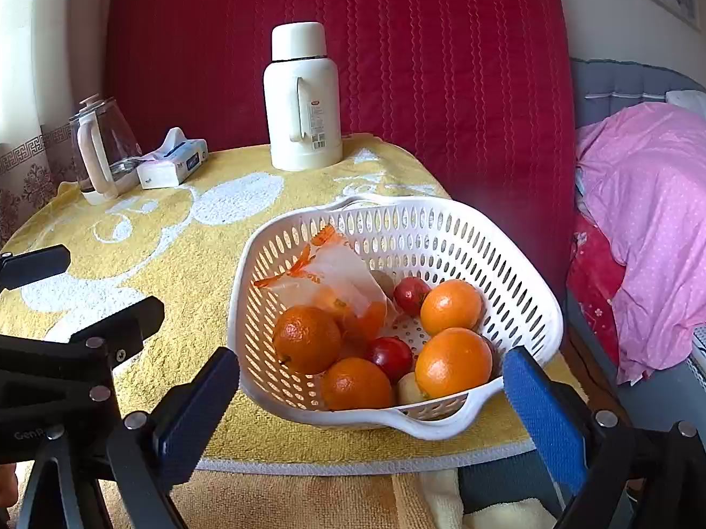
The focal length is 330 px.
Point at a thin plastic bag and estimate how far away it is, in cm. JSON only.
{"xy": [331, 278], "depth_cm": 20.0}
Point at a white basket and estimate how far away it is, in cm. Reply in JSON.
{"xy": [435, 239], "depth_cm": 25.9}
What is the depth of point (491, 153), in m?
1.004
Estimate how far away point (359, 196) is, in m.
0.255
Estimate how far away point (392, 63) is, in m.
0.917
